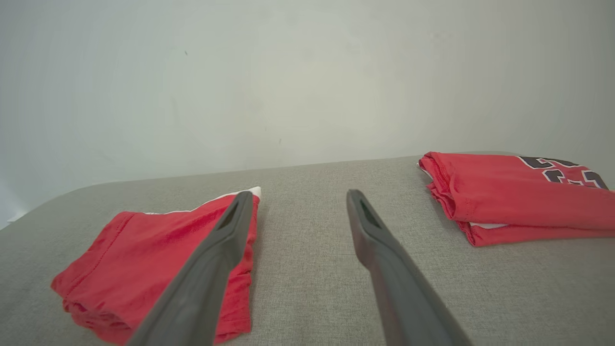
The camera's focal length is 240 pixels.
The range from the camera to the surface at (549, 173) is 11 in.
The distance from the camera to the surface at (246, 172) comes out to 19 in.
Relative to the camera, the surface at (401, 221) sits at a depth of 11 in.
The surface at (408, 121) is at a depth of 23 in.
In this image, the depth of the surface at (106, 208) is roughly 16 in.
